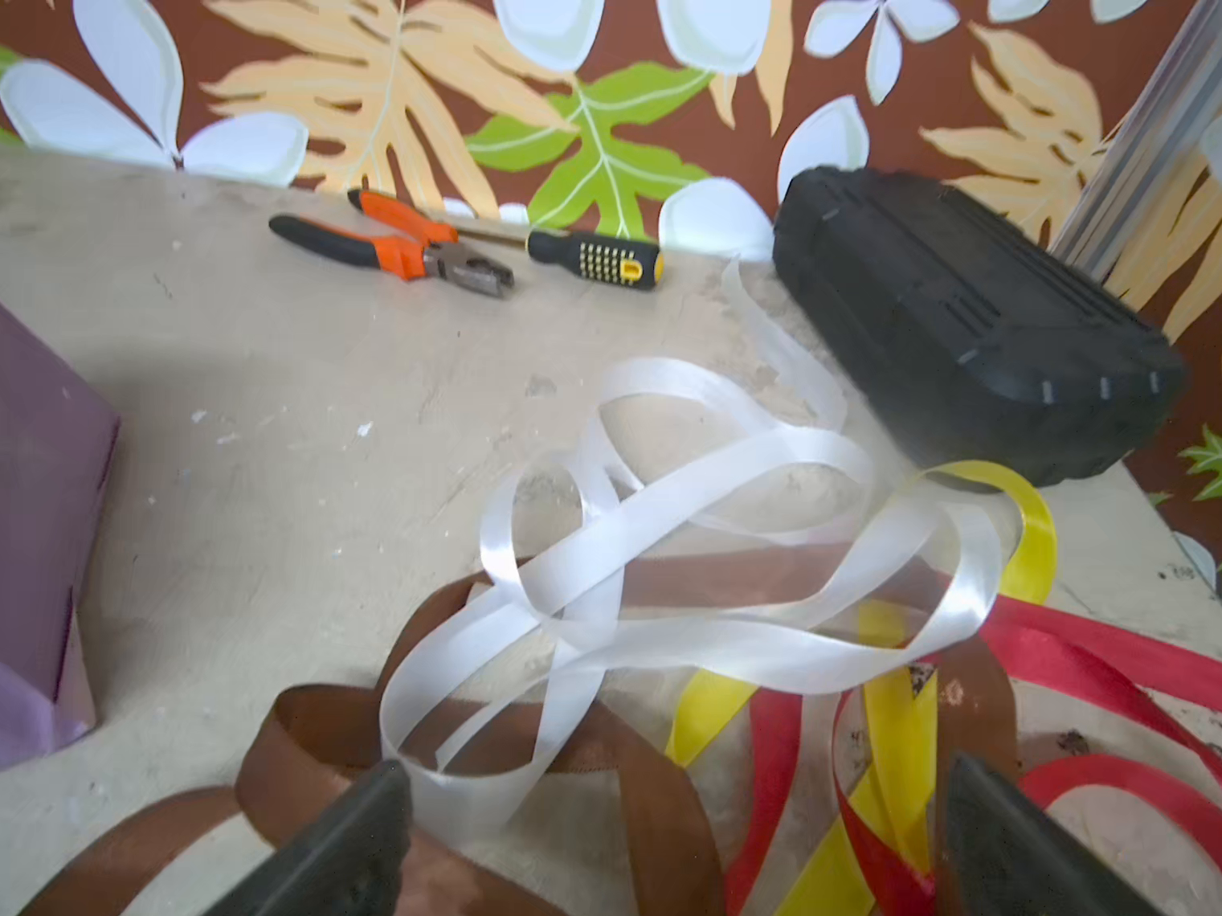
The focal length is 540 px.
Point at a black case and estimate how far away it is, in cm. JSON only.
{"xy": [1003, 363], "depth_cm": 24.2}
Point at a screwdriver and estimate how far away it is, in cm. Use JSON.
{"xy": [606, 259], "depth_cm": 35.3}
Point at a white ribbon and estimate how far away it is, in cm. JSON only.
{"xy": [756, 644], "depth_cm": 19.5}
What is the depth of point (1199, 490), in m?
0.34
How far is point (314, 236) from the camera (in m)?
0.33
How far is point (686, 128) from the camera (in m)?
0.40
